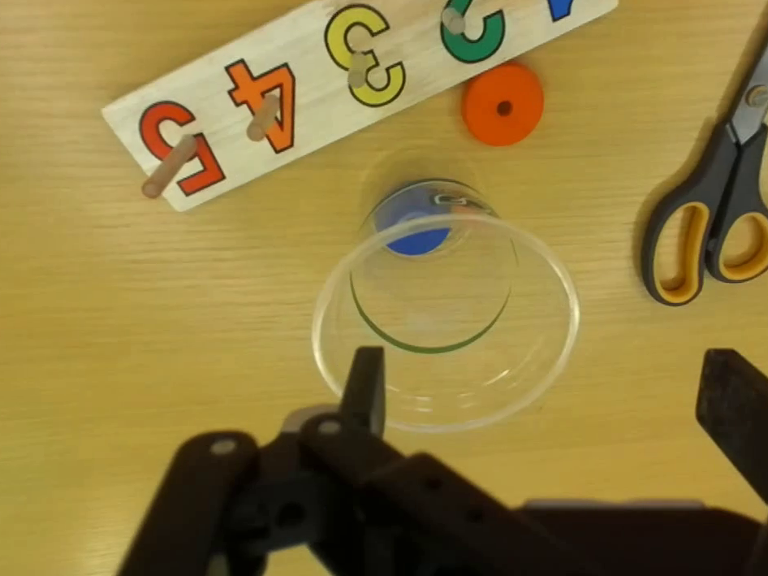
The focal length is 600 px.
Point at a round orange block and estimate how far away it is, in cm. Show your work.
Position in the image: (503, 103)
Opposite edges: (465, 123), (541, 89)
Size in the image = sqrt((541 - 465)**2 + (123 - 89)**2) = 83 px
Physical size ~ 3.7 cm
Depth = focal length * physical size / size in the image = 600 * 3.7 / 83 = 26.7 cm
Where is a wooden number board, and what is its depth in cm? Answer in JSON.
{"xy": [290, 58], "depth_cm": 24.6}
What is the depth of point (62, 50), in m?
0.247
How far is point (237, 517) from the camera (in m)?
0.097
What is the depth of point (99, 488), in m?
0.394
